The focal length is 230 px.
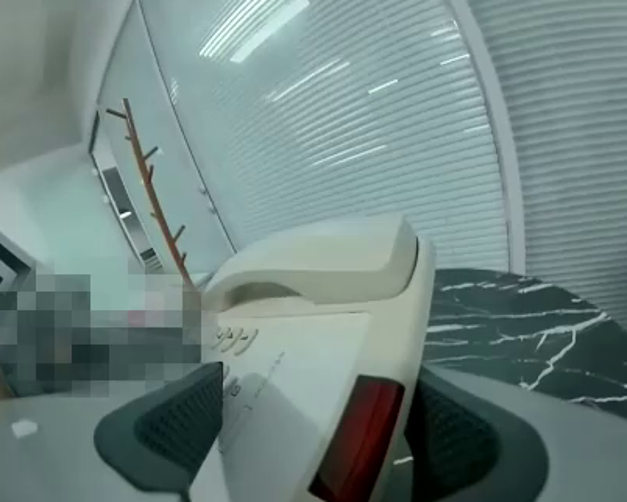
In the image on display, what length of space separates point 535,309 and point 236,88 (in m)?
1.021

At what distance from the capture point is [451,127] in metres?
0.462

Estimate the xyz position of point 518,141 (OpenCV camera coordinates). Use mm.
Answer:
(450, -246, 393)

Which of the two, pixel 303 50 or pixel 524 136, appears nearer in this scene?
pixel 524 136

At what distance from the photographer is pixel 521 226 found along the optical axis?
450 mm

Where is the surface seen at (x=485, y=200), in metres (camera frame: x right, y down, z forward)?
(0.412, -0.124, 0.484)

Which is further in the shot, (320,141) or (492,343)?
(320,141)

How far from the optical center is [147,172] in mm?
891

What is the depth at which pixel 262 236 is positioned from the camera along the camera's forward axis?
932mm

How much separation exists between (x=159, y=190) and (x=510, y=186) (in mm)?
1600

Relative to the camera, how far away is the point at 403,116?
0.508 metres

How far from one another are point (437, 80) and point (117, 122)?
190.7cm

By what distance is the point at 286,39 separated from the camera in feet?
1.795

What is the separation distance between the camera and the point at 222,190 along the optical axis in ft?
3.110

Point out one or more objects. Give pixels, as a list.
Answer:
- phone (301, 390)
- dark red panel (359, 440)

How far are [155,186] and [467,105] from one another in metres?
1.543

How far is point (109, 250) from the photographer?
2141 mm

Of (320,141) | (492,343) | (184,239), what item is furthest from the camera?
(184,239)
